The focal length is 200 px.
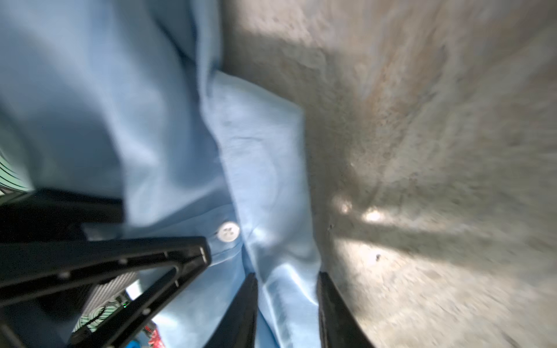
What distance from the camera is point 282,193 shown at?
0.322ft

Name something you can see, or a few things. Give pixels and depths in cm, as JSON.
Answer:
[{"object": "pale button", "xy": [228, 231], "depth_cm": 11.1}, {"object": "shirt", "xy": [265, 180], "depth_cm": 9.4}]

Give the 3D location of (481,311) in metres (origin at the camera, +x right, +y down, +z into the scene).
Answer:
(0.087, 0.058, 0.086)

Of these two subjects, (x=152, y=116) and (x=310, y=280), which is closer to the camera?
(x=152, y=116)

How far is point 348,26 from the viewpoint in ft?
0.235

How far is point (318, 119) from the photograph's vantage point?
88mm

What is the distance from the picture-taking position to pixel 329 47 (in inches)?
3.02

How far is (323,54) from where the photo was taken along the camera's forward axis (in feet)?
0.257

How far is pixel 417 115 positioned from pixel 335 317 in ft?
0.239

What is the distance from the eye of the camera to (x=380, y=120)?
0.078 m

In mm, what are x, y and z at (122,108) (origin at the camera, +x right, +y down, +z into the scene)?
(-55, -20, 66)

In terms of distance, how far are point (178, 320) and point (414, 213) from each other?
0.138m

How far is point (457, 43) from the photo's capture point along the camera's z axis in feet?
0.198

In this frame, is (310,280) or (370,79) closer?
(370,79)

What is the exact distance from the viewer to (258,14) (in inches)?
3.28

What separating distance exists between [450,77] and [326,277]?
0.280ft

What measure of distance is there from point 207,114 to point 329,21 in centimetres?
5.9
